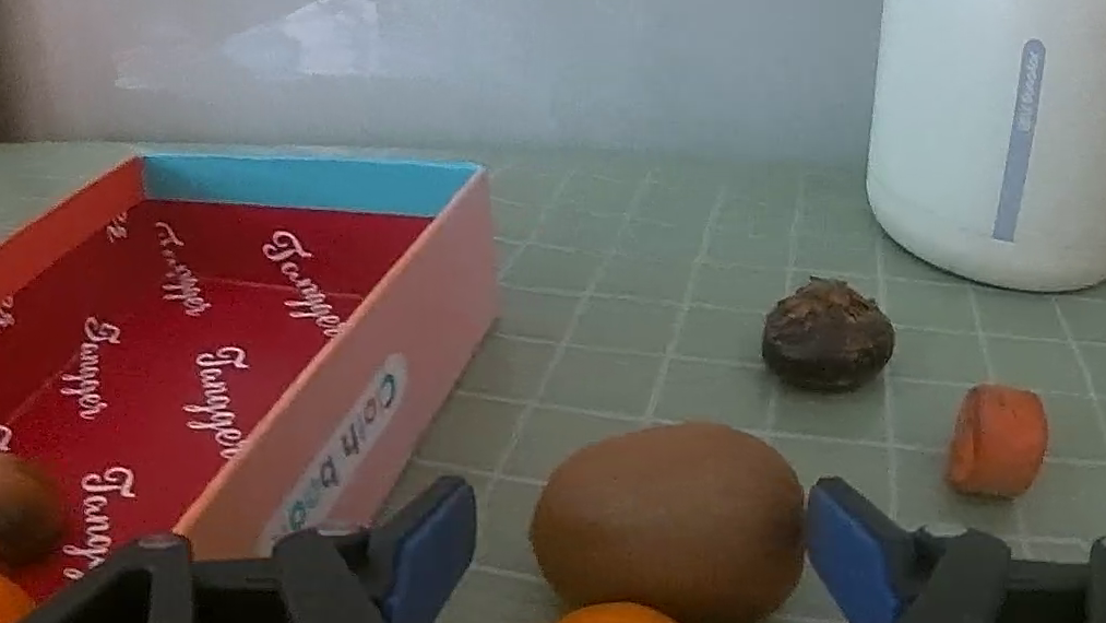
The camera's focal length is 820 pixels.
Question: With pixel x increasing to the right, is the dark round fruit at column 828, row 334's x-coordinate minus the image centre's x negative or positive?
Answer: positive

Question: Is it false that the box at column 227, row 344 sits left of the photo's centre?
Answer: no

